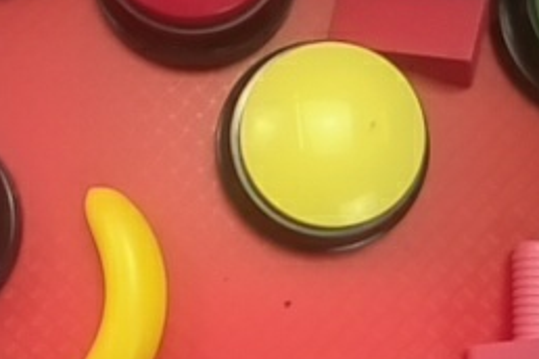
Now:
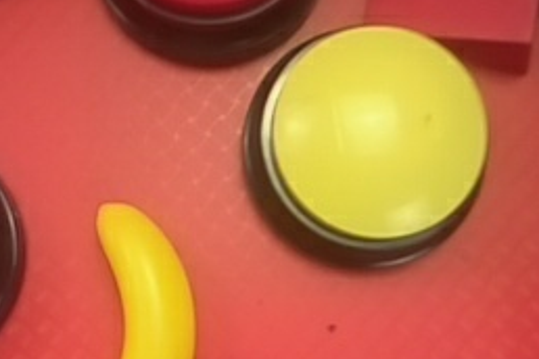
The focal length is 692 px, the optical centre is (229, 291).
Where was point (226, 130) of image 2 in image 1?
[203, 127]
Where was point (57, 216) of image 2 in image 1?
[50, 196]
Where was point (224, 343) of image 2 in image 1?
[193, 313]
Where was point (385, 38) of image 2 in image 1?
[340, 53]
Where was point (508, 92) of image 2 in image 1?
[453, 103]
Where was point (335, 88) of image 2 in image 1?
[295, 96]
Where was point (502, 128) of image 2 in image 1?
[446, 134]
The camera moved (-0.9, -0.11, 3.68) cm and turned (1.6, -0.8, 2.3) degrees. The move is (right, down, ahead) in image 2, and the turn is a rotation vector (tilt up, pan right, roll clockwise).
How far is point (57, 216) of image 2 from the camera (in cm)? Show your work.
In image 1: (50, 196)
Lens distortion: small
Corrected for the turn = (50, 196) rotated by (-1.6, 0.8, -2.3) degrees = (58, 223)
Disparity in y = 223 − 216 = 7 px, too small to triangulate
Estimated depth ≈ 25.6 cm
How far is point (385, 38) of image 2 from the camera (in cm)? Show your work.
In image 1: (340, 53)
Lens distortion: small
Corrected for the turn = (340, 53) rotated by (-1.6, 0.8, -2.3) degrees = (340, 69)
Disparity in x = 340 − 385 = -45 px
Pixels from centre = 340 − 229 = 111 px
Depth = (focal length × move right − pixels from centre × move ahead) / disparity = (692 × (-0.9) − 111 × 3.68) / (-45) = (-622.8 − 408.48) / (-45) = -1031.28 / (-45) = 22.9 cm
